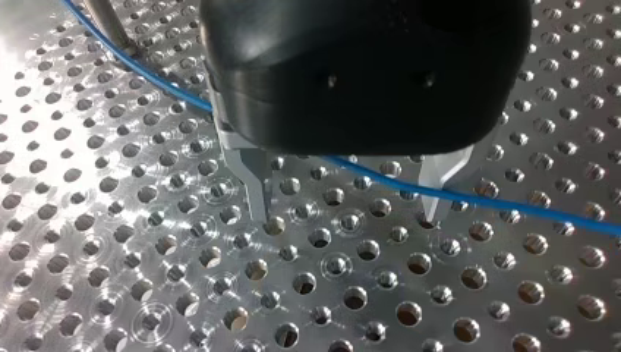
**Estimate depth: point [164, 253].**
Approximately 18.6 centimetres.

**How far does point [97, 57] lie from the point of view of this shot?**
Approximately 25.0 centimetres.

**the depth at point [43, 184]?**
Approximately 20.8 centimetres.

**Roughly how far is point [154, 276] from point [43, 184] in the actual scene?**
Approximately 7.8 centimetres.

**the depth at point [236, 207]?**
Approximately 19.2 centimetres.

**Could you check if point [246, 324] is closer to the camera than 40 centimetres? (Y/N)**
Y.

